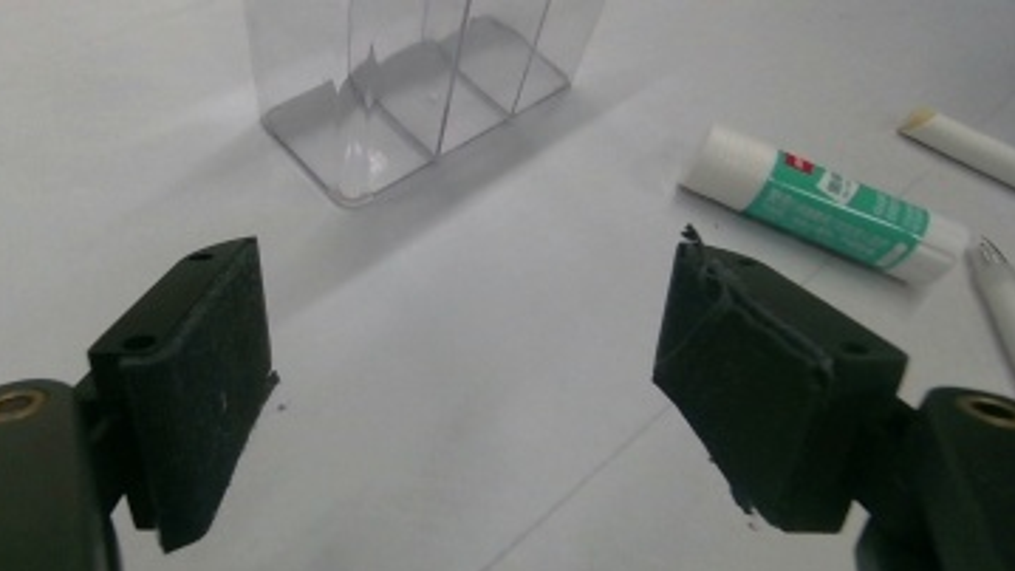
**Question:** real length of the green-and-white glue stick?
A: 10 cm
B: 6 cm
**Answer:** A

**Question:** Find the depth of the box.
A: 35 cm
B: 21 cm
C: 12 cm
**Answer:** B

**Question:** i wonder if the green-and-white glue stick is wider than 5 cm
A: Yes
B: No
**Answer:** B

**Question:** Estimate the camera's range to the green-and-white glue stick.
A: 47 cm
B: 22 cm
**Answer:** B

